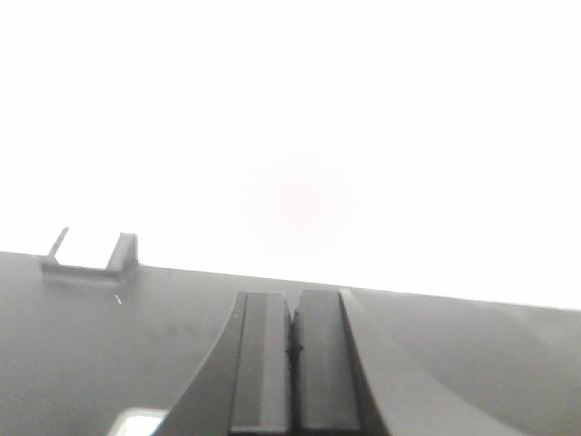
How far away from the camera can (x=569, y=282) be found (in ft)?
2.947

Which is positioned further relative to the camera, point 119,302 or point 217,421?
point 119,302

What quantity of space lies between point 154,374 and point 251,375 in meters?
0.573

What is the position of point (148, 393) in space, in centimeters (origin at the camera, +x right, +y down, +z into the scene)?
(-17.2, 23.5, 55.6)

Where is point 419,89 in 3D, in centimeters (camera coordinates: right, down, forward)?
(23.5, -20.3, 81.2)

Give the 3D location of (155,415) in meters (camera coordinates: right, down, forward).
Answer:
(-0.150, 0.241, 0.513)

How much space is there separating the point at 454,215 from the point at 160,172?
1.869ft

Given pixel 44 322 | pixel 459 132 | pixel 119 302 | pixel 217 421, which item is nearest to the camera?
pixel 217 421

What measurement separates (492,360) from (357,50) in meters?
0.553

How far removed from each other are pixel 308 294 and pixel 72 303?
0.740m

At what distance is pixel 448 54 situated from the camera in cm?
79.5

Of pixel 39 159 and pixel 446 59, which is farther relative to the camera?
pixel 39 159

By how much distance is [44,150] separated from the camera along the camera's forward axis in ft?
2.819

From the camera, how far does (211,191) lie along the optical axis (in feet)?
2.850

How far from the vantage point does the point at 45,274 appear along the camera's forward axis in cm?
82.9

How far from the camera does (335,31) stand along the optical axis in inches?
31.17

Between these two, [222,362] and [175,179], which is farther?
[175,179]

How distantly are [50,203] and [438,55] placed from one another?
0.776 meters

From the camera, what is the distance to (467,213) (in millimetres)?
866

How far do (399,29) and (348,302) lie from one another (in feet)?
2.542

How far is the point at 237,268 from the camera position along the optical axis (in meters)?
0.908

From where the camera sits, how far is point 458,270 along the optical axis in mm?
898

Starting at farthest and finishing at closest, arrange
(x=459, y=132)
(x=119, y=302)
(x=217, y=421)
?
1. (x=459, y=132)
2. (x=119, y=302)
3. (x=217, y=421)
